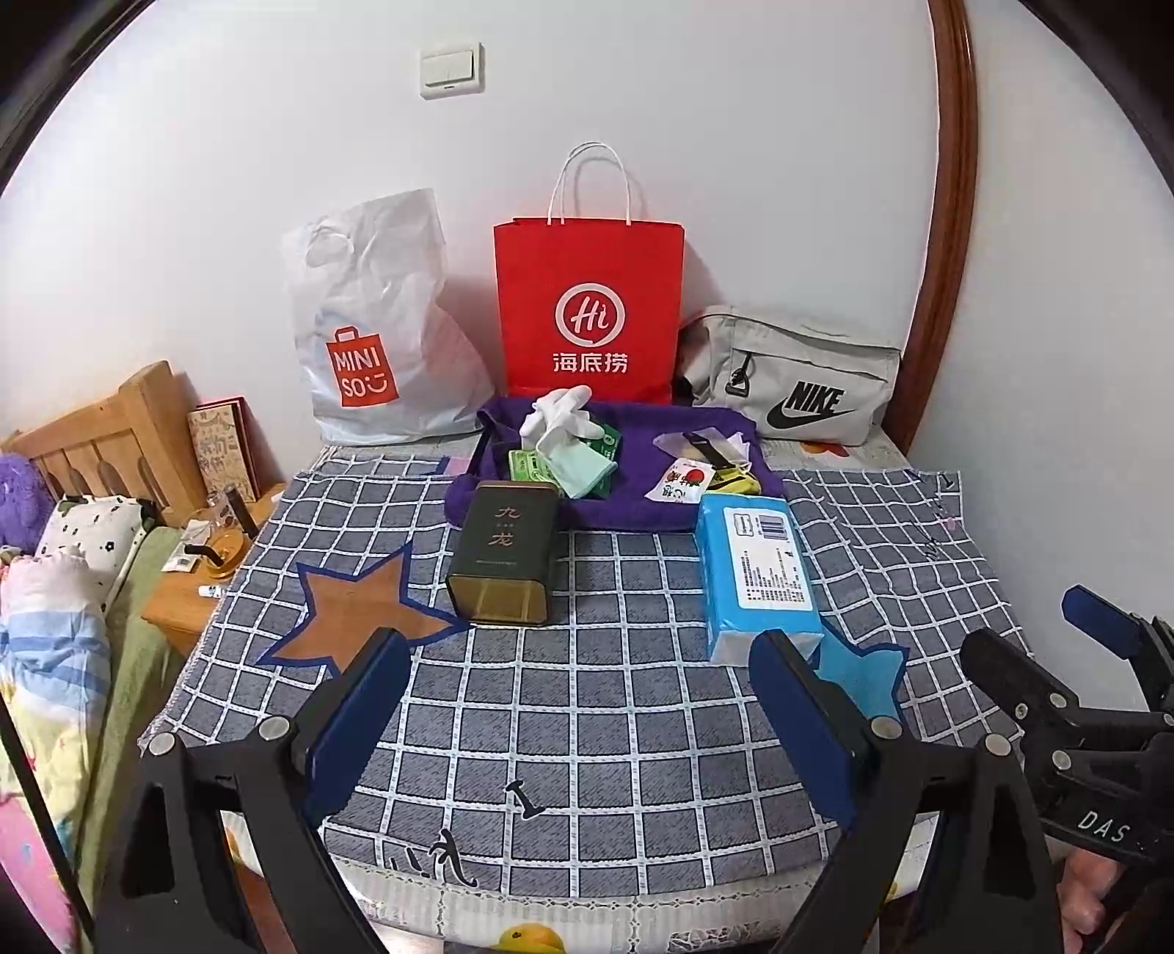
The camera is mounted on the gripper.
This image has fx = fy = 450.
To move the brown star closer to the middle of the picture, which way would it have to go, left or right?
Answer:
right
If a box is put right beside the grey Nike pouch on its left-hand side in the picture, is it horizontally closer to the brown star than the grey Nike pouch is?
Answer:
yes
